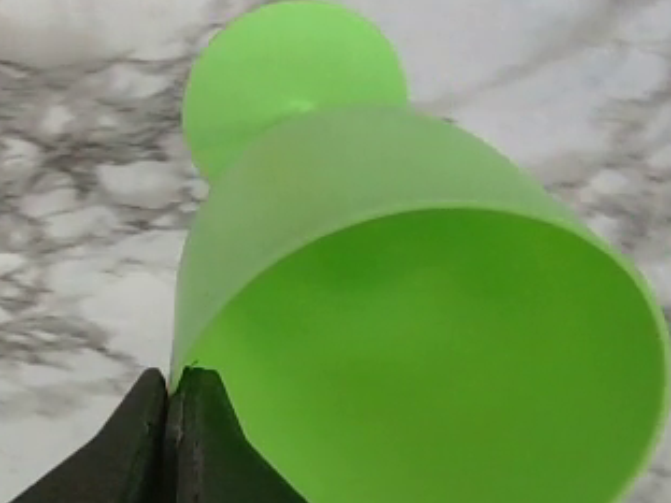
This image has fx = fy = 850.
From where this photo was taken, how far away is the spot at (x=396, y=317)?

20.0cm from the camera.

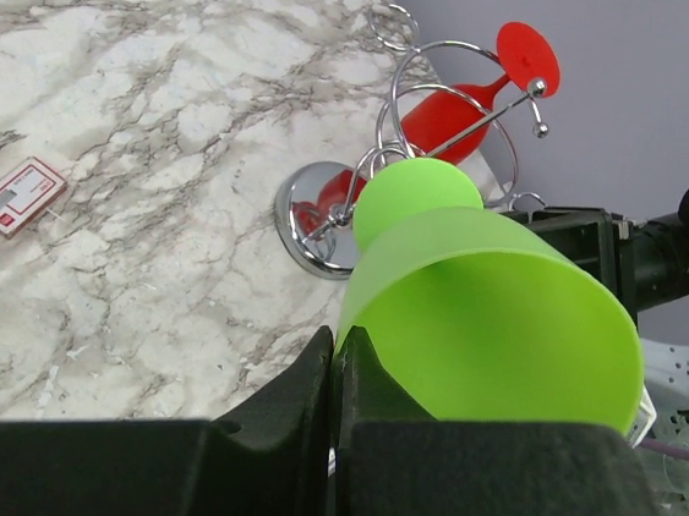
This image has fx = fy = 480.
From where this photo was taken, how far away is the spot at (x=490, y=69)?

73.8cm from the camera.

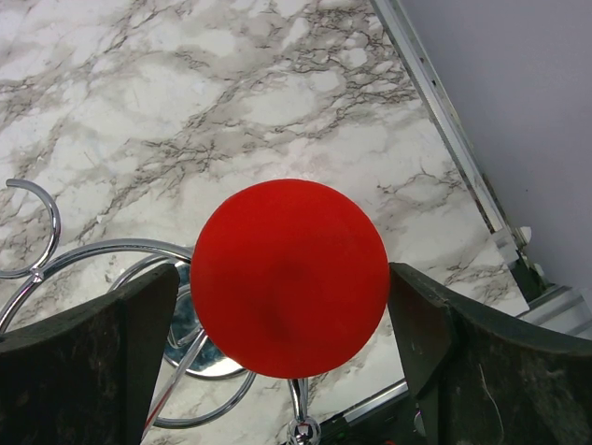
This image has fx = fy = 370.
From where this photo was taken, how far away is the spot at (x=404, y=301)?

12.6cm from the camera.

